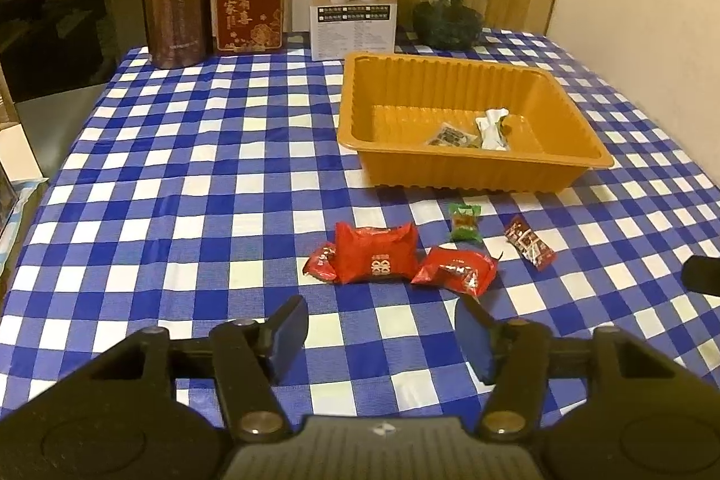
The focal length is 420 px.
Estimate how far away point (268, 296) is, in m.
0.299
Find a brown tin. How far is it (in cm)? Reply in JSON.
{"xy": [175, 2], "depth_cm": 49.9}
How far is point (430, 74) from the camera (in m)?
0.500
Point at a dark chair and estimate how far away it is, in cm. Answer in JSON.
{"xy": [50, 13], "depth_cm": 56.2}
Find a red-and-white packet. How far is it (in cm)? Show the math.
Pixel: (530, 241)
Edges: (509, 223), (548, 266)
Span in the image = sqrt((548 - 509)^2 + (266 - 223)^2) = 58 px
Actual span ≈ 5.2 cm
Depth = focal length * actual span / span in the image = 420 * 5.2 / 58 = 37.7 cm
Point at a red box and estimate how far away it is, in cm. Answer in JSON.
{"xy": [250, 2], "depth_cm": 55.0}
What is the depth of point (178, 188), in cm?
37.2
